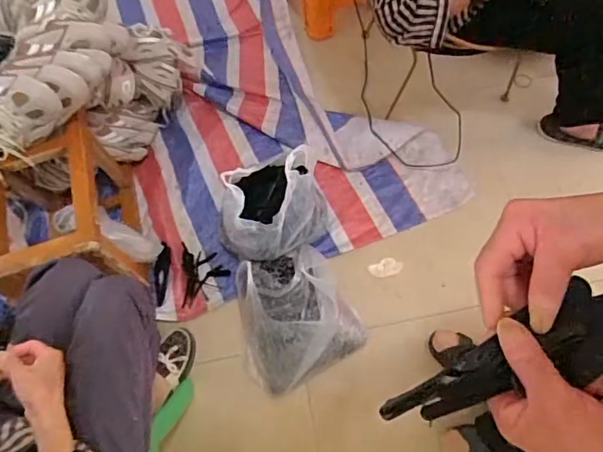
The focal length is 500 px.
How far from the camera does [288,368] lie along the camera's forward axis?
3.628ft

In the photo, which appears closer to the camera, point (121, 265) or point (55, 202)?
point (121, 265)

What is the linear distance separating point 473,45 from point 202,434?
101.9 centimetres

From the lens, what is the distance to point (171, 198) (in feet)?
4.452

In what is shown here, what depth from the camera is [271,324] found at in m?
1.132

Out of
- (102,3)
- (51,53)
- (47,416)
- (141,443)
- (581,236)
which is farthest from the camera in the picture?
(102,3)

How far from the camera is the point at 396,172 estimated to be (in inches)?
52.76

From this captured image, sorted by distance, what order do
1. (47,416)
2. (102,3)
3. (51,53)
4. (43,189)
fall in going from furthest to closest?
(43,189) → (102,3) → (51,53) → (47,416)

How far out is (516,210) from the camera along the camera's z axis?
0.310m

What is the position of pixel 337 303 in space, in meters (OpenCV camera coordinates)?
(0.083, 0.172, 1.140)

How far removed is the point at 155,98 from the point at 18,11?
0.349m

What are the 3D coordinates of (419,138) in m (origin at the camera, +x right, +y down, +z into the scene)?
(0.324, -0.240, 1.337)

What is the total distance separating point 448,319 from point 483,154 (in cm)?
48.5

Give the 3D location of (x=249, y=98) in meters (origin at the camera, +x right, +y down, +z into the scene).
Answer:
(-0.151, -0.377, 1.462)

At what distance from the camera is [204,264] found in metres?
1.287

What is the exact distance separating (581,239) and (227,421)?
1.020 metres

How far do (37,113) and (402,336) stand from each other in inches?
36.22

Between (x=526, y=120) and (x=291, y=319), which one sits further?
(x=526, y=120)

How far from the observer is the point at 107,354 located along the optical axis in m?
0.844

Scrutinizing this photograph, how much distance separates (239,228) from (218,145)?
1.158 ft

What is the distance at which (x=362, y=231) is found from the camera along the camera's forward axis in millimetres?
1283

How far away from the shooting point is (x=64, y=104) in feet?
3.374
